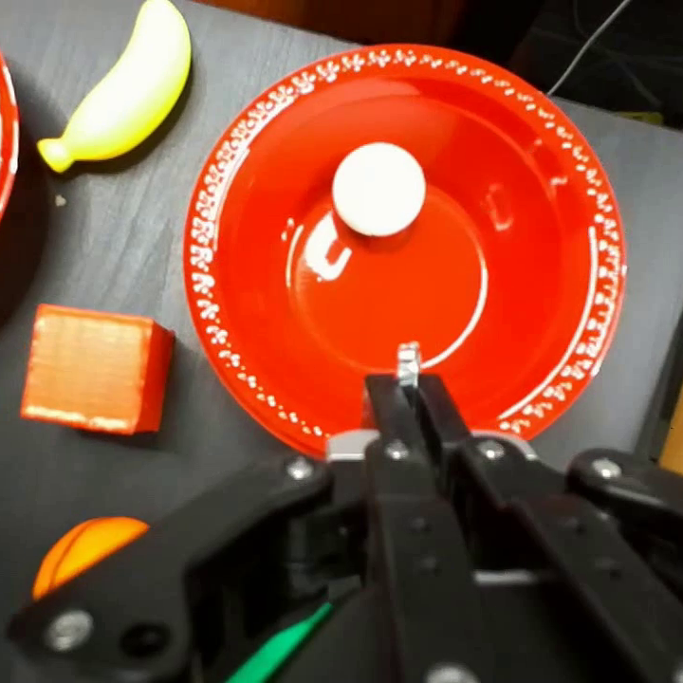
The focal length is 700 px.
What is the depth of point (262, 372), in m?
0.280
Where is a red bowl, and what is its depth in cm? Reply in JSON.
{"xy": [516, 275], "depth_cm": 31.4}
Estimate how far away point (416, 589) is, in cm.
8.4
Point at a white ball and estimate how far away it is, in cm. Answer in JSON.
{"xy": [378, 188], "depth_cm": 31.2}
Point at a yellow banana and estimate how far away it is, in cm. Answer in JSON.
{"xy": [126, 96], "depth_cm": 31.9}
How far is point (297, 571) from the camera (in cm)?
12.3
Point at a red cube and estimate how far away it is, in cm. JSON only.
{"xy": [88, 370], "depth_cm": 28.2}
